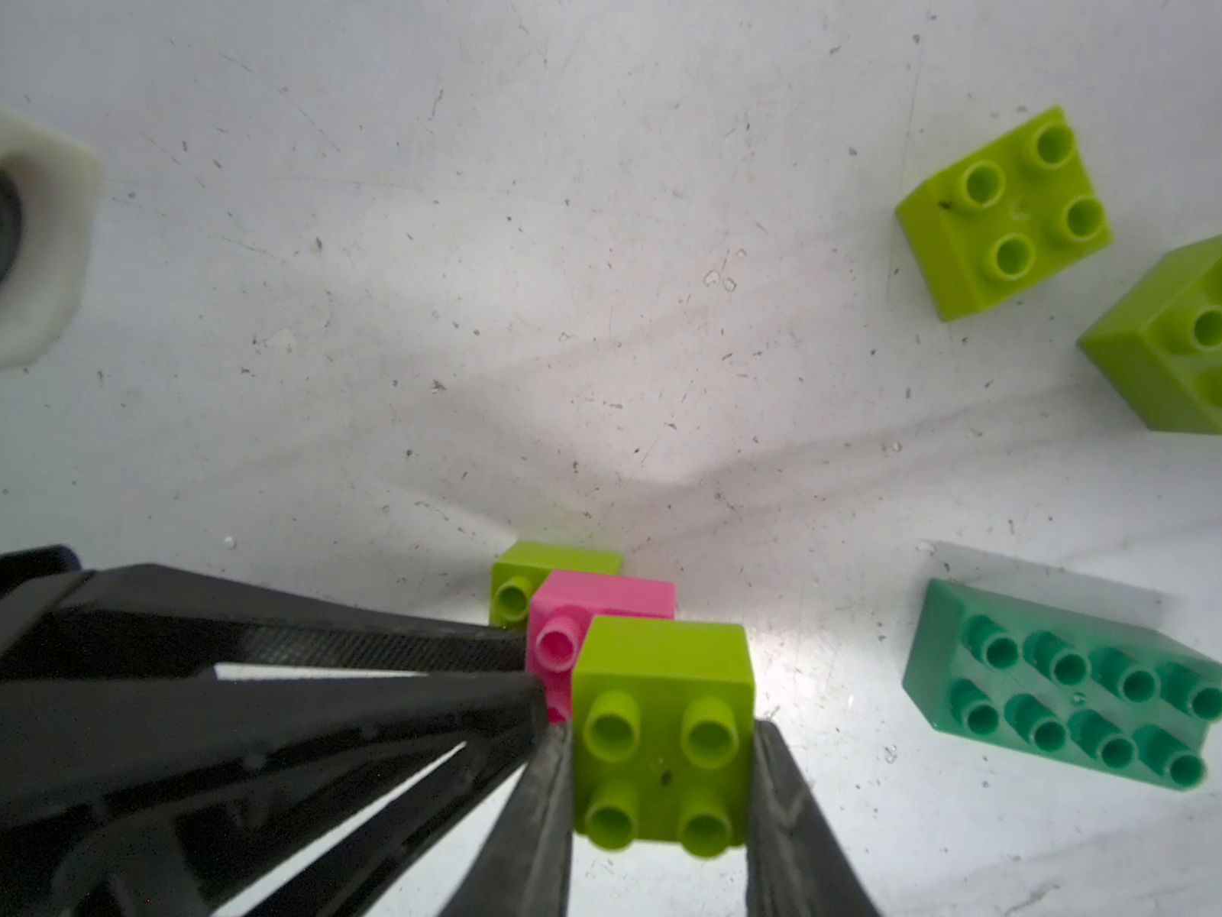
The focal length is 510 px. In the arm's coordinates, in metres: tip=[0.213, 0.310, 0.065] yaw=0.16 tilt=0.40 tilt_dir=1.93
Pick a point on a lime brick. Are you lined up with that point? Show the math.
Lime brick: at (664, 715)
Going straight down, the gripper lands at: (670, 750)
Offset right in the picture ≈ 0.000 m
Offset up in the picture ≈ 0.011 m
Picture right, in the arm's axes = (cos(yaw), sin(yaw)) = (cos(0.16), sin(0.16)) = (0.987, 0.159)
Picture up, in the arm's axes = (-sin(yaw), cos(yaw)) = (-0.159, 0.987)
Move = offset right · picture right + offset up · picture up = 0.000 · (0.987, 0.159) + 0.011 · (-0.159, 0.987) = (-0.002, 0.011) m
Goal = tip + move = (0.213, 0.310) + (-0.002, 0.011) = (0.211, 0.321) m
Distance to move = √((-0.002)² + 0.011²) = 0.011 m
Lined up (within 0.02 m)? 0.011 < 0.02, so yes
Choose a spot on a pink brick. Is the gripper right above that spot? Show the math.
Pink brick: at (599, 604)
Going straight down, the gripper lands at: (670, 750)
Offset right in the picture ≈ -0.016 m
Offset up in the picture ≈ 0.019 m
Picture right, in the arm's axes = (cos(yaw), sin(yaw)) = (cos(0.16), sin(0.16)) = (0.987, 0.159)
Picture up, in the arm's axes = (-sin(yaw), cos(yaw)) = (-0.159, 0.987)
Move = offset right · picture right + offset up · picture up = -0.016 · (0.987, 0.159) + 0.019 · (-0.159, 0.987) = (-0.019, 0.016) m
Goal = tip + move = (0.213, 0.310) + (-0.019, 0.016) = (0.194, 0.326) m
Distance to move = √((-0.019)² + 0.016²) = 0.025 m
Lined up (within 0.02 m)? 0.025 ≥ 0.02, so no
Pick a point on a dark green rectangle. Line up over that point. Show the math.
Dark green rectangle: at (1061, 682)
Going straight down, the gripper lands at: (670, 750)
Offset right in the picture ≈ 0.090 m
Offset up in the picture ≈ 0.001 m
Picture right, in the arm's axes = (cos(yaw), sin(yaw)) = (cos(0.16), sin(0.16)) = (0.987, 0.159)
Picture up, in the arm's axes = (-sin(yaw), cos(yaw)) = (-0.159, 0.987)
Move = offset right · picture right + offset up · picture up = 0.090 · (0.987, 0.159) + 0.001 · (-0.159, 0.987) = (0.089, 0.015) m
Goal = tip + move = (0.213, 0.310) + (0.089, 0.015) = (0.302, 0.325) m
Distance to move = √(0.089² + 0.015²) = 0.090 m
Lined up already (within 0.02 m)? 0.090 ≥ 0.02, so no
